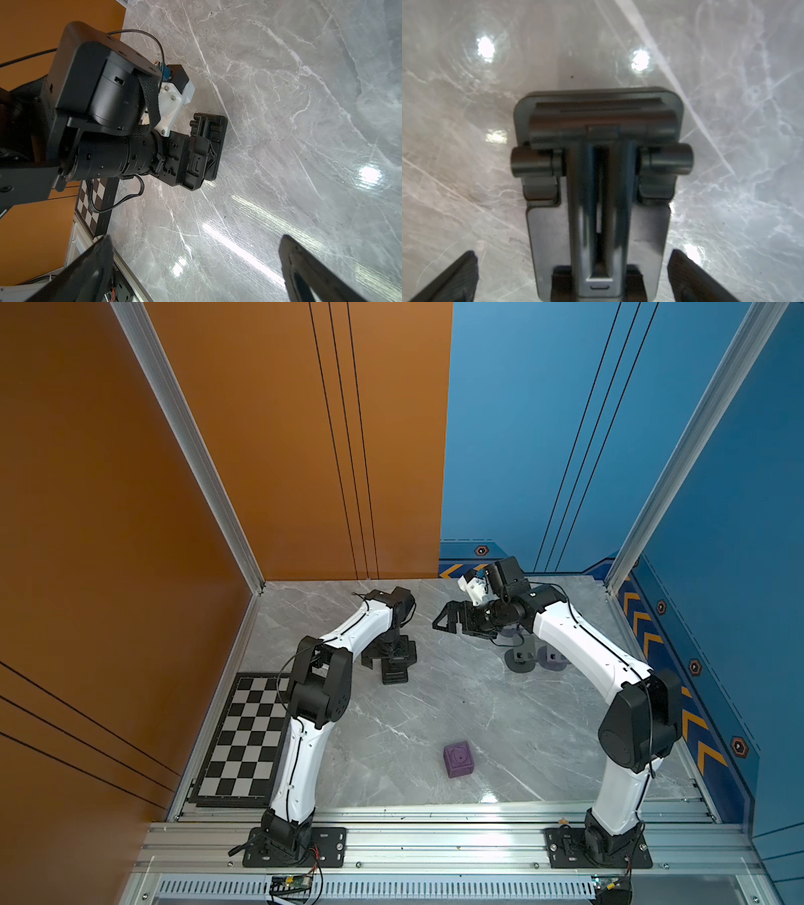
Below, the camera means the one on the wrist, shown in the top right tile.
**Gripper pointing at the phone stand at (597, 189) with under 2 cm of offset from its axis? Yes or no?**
No

